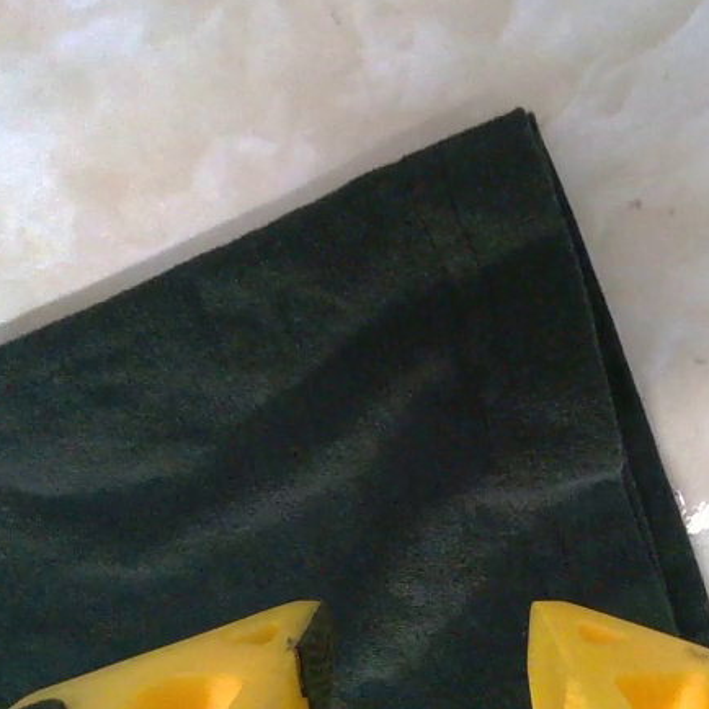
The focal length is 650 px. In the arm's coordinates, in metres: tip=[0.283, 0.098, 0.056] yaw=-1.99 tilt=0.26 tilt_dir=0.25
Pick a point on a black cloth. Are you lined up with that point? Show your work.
Black cloth: at (368, 409)
Where the gripper would land: (463, 501)
Gap right in the picture ≈ -0.021 m
Gap up in the picture ≈ 0.019 m
Picture right, in the arm's axes = (cos(yaw), sin(yaw)) = (cos(-1.99), sin(-1.99)) = (-0.407, -0.913)
Picture up, in the arm's axes = (-sin(yaw), cos(yaw)) = (0.913, -0.407)
Move = gap right × picture right + gap up × picture up = -0.021 × (-0.407, -0.913) + 0.019 × (0.913, -0.407) = (0.026, 0.011) m
New position = tip + move = (0.283, 0.098) + (0.026, 0.011) = (0.309, 0.109) m
Distance to move = √(0.026² + 0.011²) = 0.028 m
Lined up (within 0.02 m)? 0.028 ≥ 0.02, so no
